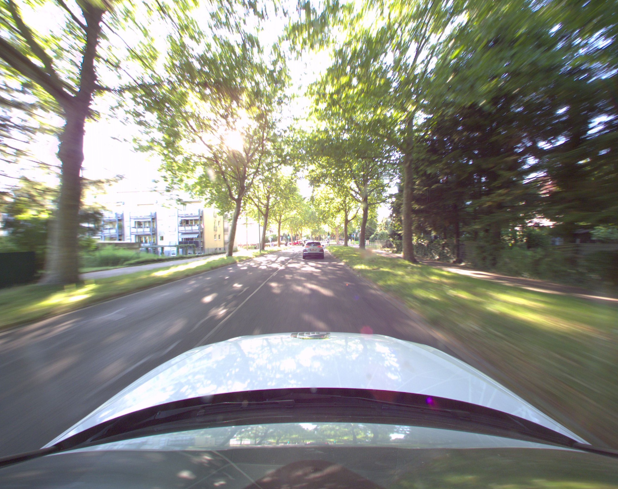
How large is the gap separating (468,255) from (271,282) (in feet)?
51.0

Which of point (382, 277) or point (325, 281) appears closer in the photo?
point (382, 277)

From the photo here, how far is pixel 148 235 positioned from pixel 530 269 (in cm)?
5099

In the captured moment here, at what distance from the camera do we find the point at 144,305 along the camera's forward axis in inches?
232

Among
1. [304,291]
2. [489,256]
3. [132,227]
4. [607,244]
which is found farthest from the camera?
[132,227]

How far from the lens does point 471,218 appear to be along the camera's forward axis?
1632 cm

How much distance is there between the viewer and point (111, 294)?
6.82m

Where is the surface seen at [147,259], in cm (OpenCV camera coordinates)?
(-1416, 127, 2119)

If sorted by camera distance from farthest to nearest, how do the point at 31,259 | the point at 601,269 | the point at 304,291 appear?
the point at 31,259, the point at 601,269, the point at 304,291

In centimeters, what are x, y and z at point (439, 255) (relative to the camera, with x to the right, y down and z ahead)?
(1137, 94, 2135)

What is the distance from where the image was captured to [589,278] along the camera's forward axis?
9515 mm

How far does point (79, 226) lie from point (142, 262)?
1442cm

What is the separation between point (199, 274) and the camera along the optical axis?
449 inches

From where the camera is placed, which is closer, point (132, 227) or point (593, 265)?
point (593, 265)

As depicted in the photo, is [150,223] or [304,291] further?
[150,223]

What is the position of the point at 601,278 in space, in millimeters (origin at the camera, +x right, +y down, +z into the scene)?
(10824, 1231, 9125)

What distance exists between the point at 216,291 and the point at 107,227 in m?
13.7

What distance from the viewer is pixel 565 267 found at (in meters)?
10.9

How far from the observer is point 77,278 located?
8.05m

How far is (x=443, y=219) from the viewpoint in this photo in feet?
47.8

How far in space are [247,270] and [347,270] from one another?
17.3ft

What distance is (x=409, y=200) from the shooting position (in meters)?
14.4

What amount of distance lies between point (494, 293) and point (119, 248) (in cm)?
2977
